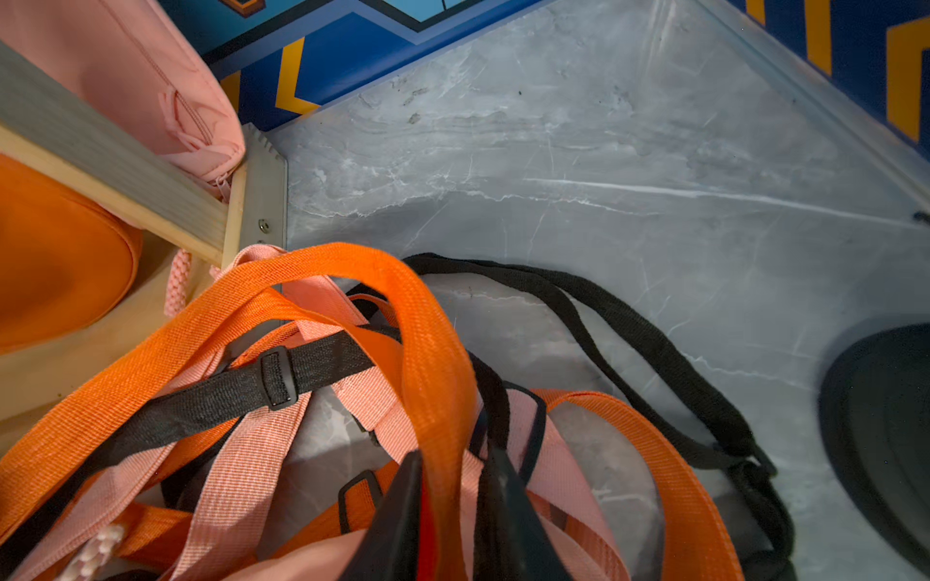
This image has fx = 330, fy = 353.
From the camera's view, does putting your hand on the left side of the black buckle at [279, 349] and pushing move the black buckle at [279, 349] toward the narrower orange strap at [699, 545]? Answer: yes
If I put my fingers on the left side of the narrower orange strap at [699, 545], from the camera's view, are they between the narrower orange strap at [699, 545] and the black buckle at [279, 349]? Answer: yes
